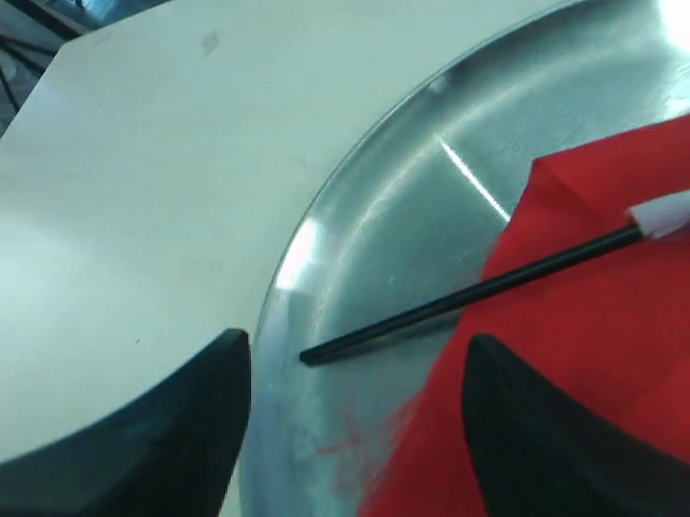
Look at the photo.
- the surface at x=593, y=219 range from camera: 0.180 m
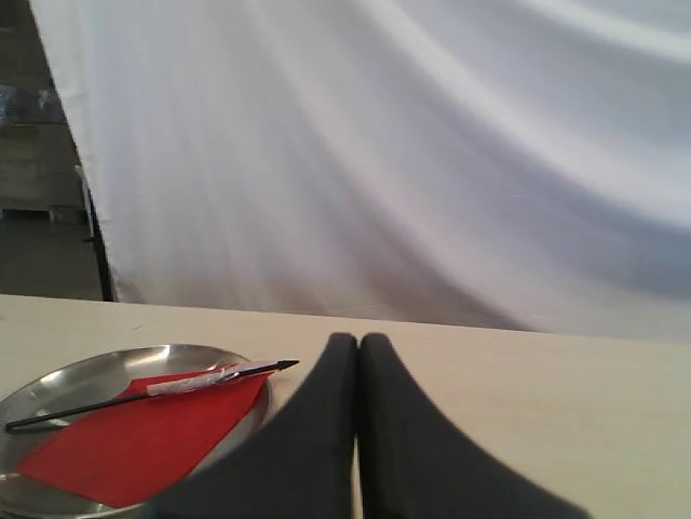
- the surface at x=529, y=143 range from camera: 0.927 m
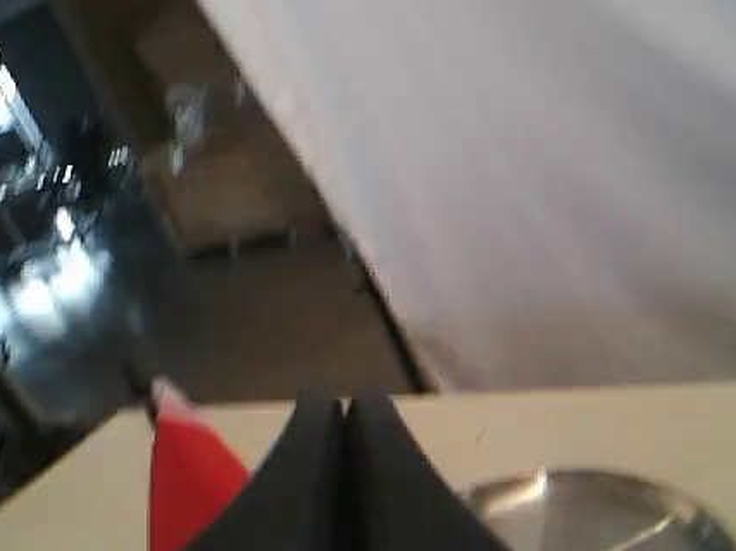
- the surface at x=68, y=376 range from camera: 3.775 m
